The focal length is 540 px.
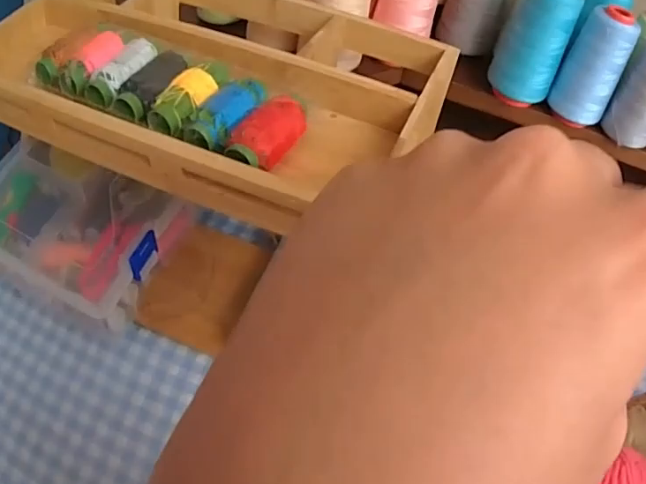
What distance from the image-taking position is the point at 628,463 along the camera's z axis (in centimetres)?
21.2

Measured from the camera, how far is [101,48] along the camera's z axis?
0.980 feet

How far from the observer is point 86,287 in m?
0.334

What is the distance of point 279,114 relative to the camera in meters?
0.272

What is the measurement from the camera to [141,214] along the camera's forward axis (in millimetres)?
362

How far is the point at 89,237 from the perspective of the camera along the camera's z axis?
374 millimetres
